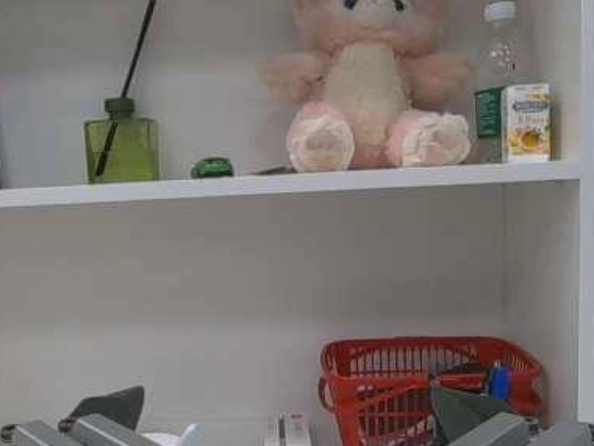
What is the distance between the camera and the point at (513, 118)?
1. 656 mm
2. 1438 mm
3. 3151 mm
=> 1
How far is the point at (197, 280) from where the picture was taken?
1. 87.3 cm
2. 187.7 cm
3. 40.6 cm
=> 1
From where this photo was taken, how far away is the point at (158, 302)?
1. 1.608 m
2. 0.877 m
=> 2
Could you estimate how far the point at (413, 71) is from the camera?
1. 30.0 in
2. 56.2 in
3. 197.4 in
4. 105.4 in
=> 1
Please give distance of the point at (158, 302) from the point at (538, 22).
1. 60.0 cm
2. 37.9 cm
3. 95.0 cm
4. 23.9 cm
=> 1
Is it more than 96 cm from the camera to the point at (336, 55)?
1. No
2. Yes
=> 1
